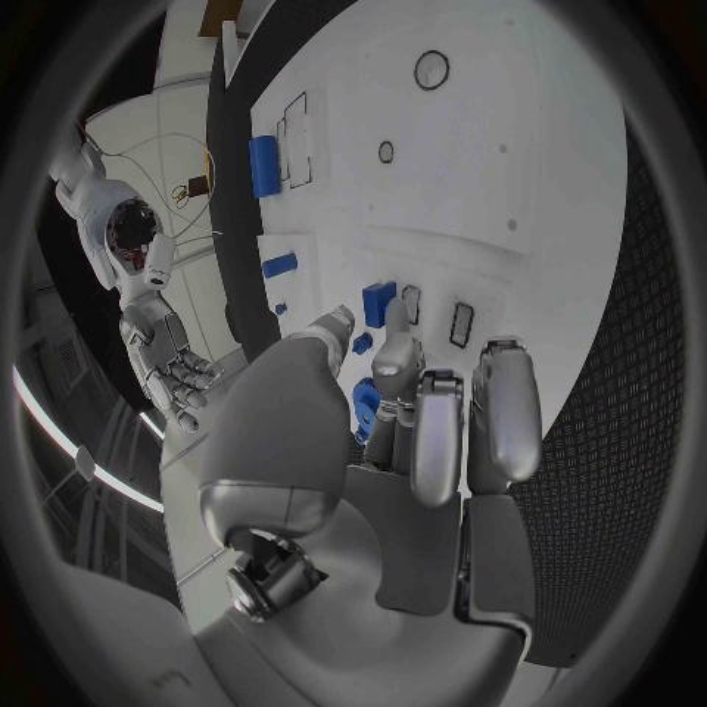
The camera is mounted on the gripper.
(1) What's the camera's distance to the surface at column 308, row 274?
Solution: About 19.8 centimeters.
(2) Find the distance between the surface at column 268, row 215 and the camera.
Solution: About 23.7 centimeters.
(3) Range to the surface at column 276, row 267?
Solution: About 18.9 centimeters.
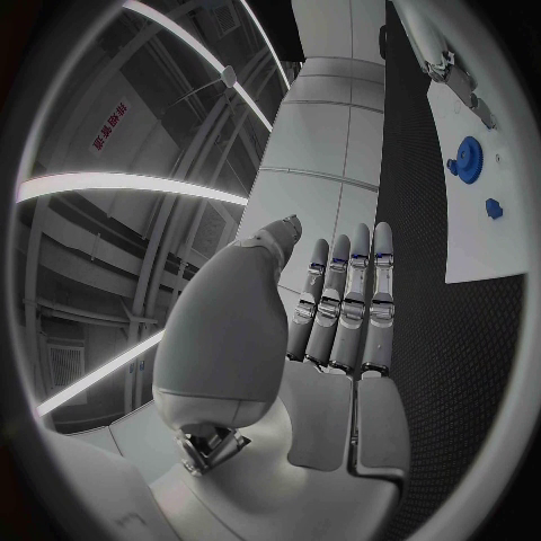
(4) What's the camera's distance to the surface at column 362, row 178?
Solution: About 102.7 centimeters.
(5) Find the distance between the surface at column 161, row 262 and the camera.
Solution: About 163.1 centimeters.
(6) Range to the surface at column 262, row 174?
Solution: About 134.7 centimeters.
